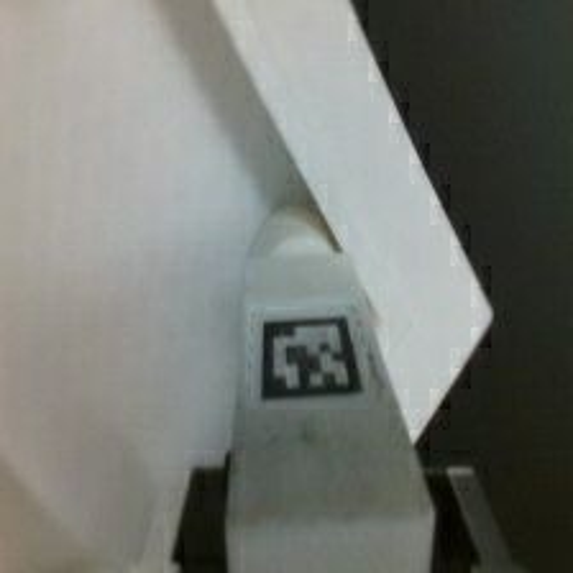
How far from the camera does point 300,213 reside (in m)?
0.140

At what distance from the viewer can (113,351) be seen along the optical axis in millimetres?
149

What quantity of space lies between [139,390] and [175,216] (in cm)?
4.1

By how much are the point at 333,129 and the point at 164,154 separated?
0.195 feet

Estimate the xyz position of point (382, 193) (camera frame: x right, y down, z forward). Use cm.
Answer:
(2.8, -1.5, 12.1)

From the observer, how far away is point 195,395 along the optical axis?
0.155 m

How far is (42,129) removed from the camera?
0.134 metres

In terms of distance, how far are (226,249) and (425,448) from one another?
9.7 cm

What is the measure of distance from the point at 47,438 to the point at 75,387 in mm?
17

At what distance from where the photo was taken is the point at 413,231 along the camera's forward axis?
0.408ft

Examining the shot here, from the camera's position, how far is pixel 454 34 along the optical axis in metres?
0.143

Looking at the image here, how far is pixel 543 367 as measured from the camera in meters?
0.171

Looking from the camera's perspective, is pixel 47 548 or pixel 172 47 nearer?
pixel 172 47

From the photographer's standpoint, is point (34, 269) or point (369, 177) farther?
point (34, 269)

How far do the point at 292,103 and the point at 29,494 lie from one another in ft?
0.438

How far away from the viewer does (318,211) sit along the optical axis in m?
0.143

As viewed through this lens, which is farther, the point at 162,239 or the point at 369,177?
the point at 162,239

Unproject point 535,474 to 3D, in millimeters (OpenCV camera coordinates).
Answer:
(109, 48, 180)

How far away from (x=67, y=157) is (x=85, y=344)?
38mm

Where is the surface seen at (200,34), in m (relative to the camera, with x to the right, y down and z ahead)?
(-0.029, -0.045, 0.132)

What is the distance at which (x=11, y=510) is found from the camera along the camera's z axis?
0.517ft
